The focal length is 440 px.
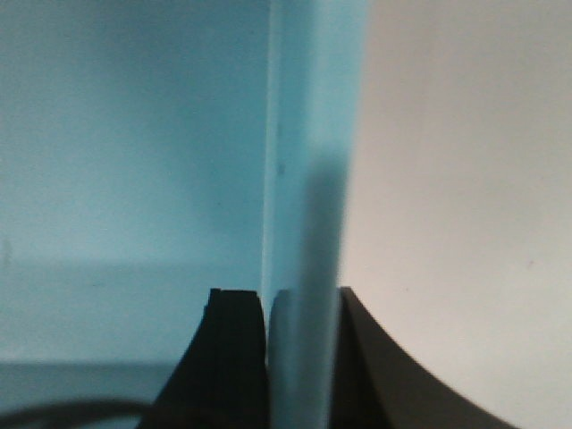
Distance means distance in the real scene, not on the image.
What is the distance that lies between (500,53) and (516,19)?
12 millimetres

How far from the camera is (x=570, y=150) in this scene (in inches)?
6.54

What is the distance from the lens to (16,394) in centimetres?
19.7

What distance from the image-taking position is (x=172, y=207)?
17.5 cm

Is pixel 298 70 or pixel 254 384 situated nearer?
pixel 254 384

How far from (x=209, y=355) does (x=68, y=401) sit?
0.513 ft

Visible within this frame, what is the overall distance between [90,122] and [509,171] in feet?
0.521

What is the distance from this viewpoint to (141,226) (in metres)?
0.176

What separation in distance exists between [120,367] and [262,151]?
0.393ft

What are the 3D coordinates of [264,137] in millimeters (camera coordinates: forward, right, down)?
(169, -8, -24)

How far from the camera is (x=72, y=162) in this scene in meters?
0.169

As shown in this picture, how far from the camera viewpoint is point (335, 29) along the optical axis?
0.169 m

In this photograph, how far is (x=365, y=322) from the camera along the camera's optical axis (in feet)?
0.300

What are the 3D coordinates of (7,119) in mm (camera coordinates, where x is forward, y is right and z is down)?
(165, -103, -30)

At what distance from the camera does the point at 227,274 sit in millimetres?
188

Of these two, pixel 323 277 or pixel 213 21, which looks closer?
pixel 213 21

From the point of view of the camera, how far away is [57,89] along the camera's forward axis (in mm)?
161

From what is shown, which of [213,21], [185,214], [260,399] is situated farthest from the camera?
[185,214]

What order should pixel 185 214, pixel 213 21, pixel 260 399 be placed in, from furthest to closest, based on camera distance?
pixel 185 214, pixel 213 21, pixel 260 399

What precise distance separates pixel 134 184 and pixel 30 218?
4.5cm

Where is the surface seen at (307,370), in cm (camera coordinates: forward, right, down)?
(7.3, 0.4, 2.8)

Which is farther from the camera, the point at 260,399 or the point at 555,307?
the point at 555,307

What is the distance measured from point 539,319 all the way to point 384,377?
145 millimetres
